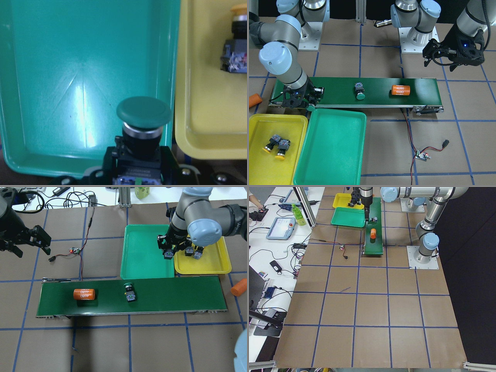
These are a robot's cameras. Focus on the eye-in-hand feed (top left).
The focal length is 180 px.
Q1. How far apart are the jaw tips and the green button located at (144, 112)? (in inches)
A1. About 2.0 in straight-line.

